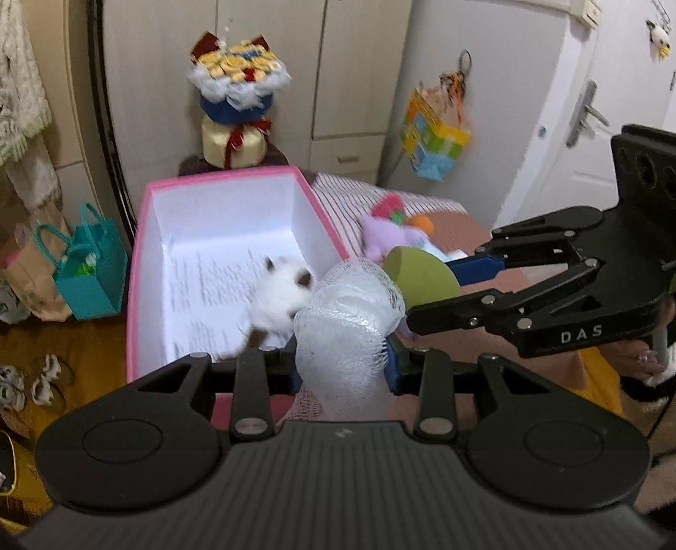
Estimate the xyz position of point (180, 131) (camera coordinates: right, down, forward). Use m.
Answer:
(-0.527, -0.424, 0.877)

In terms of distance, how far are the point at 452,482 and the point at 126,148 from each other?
1127 millimetres

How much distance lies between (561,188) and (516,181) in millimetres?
252

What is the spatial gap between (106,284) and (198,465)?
39.84 inches

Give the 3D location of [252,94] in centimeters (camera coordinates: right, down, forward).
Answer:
(-21.5, -40.0, 66.7)

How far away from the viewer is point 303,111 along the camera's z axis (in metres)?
1.045

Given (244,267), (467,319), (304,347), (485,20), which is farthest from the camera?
(485,20)

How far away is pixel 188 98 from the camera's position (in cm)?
81.6

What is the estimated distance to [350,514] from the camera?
1.45 inches

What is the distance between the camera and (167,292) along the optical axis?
0.359 metres

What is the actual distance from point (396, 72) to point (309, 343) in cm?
125.8

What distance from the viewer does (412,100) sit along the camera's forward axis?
97.2 cm

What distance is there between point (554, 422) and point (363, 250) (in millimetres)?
417

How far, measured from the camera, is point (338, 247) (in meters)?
0.323

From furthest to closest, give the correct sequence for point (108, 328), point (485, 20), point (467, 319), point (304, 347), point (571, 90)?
point (108, 328) > point (485, 20) > point (571, 90) > point (467, 319) > point (304, 347)

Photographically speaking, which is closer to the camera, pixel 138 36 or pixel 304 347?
pixel 304 347

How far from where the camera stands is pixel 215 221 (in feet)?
1.379

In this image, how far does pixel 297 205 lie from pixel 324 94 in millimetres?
802

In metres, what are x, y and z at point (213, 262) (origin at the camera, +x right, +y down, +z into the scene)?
(-0.175, 0.002, 0.412)

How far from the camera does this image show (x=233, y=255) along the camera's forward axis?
1.401 ft

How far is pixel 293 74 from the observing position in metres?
0.928

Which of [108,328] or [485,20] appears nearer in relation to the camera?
[485,20]

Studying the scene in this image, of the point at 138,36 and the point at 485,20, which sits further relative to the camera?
the point at 485,20
